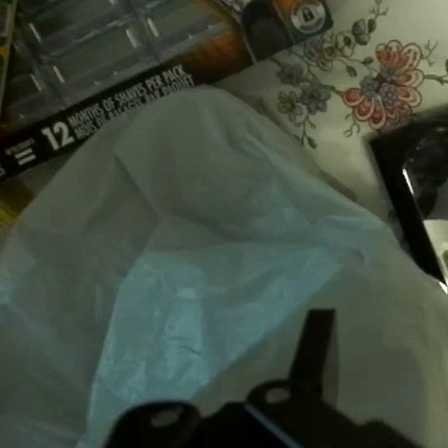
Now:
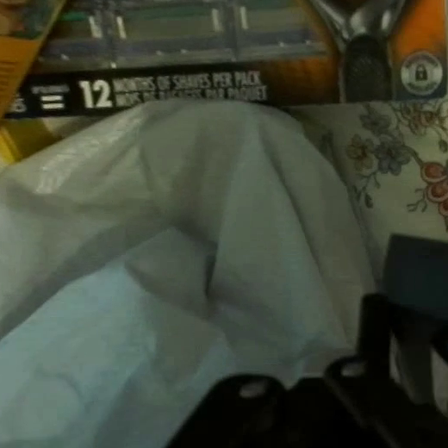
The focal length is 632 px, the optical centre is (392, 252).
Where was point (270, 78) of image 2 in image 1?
[191, 66]
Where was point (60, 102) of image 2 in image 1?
[32, 153]
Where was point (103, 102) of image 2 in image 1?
[66, 139]
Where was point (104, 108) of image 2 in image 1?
[69, 145]
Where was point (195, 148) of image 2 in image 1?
[153, 140]
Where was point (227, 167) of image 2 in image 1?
[185, 145]
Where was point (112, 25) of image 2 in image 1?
[50, 75]
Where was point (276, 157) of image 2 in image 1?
[220, 122]
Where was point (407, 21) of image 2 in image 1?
out of view
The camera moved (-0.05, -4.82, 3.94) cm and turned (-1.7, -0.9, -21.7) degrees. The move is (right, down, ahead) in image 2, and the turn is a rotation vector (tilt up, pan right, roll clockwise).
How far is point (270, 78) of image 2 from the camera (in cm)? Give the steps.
In image 1: (191, 66)
Lens distortion: small
Without the rotation = (191, 66) rotated by (1.7, 0.9, 21.7) degrees = (286, -13)
Disparity in y = -13 − 78 = -91 px
Pixels from centre = -13 − 252 = -265 px
Depth = (focal length × move down − pixels from centre × move ahead) ÷ disparity = (632 × (-4.82) − (-265) × 3.94) ÷ (-91) = (-3046.24 − (-1044.1)) ÷ (-91) = -2002.14 ÷ (-91) = 22.0 cm
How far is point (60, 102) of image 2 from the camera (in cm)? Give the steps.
In image 1: (32, 153)
Lens distortion: small
Without the rotation = (32, 153) rotated by (1.7, 0.9, 21.7) degrees = (107, 10)
Disparity in y = 10 − 102 = -92 px
Pixels from centre = 10 − 252 = -242 px
Depth = (focal length × move down − pixels from centre × move ahead) ÷ disparity = (632 × (-4.82) − (-242) × 3.94) ÷ (-92) = (-3046.24 − (-953.48)) ÷ (-92) = -2092.76 ÷ (-92) = 22.7 cm
